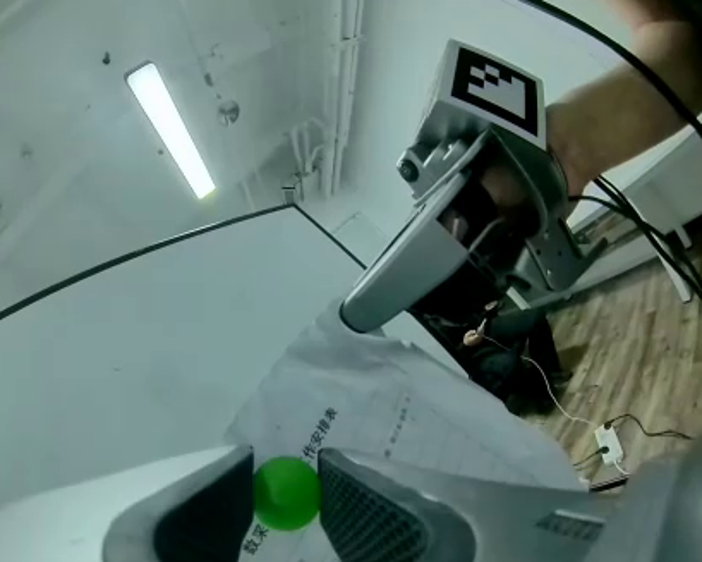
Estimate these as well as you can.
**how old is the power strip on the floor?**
can't tell from the photo

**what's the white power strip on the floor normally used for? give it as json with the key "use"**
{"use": "plugging in electrical devices"}

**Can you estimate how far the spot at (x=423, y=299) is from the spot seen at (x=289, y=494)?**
13.8 centimetres

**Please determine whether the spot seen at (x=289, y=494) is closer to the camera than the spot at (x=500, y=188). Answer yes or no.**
yes

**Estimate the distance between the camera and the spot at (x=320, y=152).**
318.4 centimetres

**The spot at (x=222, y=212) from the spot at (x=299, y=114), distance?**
154.5 centimetres

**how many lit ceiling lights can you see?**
just one

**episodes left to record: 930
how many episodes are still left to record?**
930 episodes

